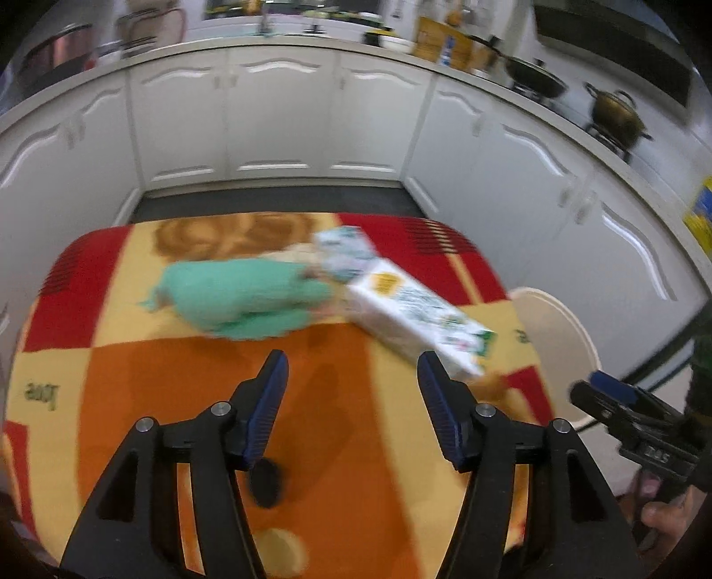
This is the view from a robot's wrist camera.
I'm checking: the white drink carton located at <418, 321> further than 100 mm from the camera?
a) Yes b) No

a)

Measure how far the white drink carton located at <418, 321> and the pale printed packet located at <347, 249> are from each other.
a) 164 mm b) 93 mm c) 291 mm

b)

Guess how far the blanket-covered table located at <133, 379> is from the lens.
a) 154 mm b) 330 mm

a)

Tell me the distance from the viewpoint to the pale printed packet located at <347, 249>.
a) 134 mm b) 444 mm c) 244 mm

c)

